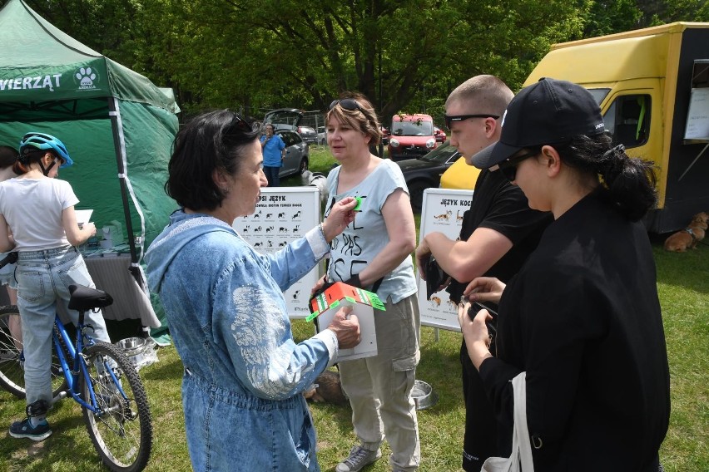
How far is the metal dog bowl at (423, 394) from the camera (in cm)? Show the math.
Edges: (422, 380), (422, 410)
Real size ≈ 22.9 cm
Apparent size = 410 − 380 = 30 px
Focal length ≈ 500 px
Distance from the camera = focal length × real size / apparent size = 500 × 22.9 / 30 = 381.7 cm
